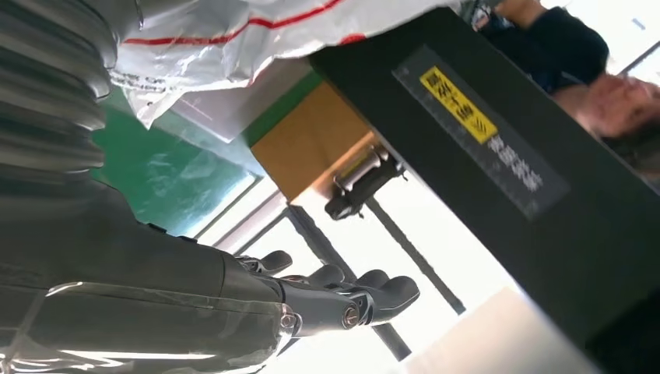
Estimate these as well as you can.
(1) Compute the depth of point <201, 58> in camera coordinates. I need it in millimetres.
Solution: 191mm
(2) Compute the depth of point <320, 153> in camera coordinates. I need it in millimetres.
Solution: 535mm
(3) Compute the depth of point <429, 125> in camera coordinates. I need it in millimetres.
Solution: 352mm
(4) Compute the depth of point <555, 111> in camera coordinates. I need it in millimetres.
Solution: 322mm
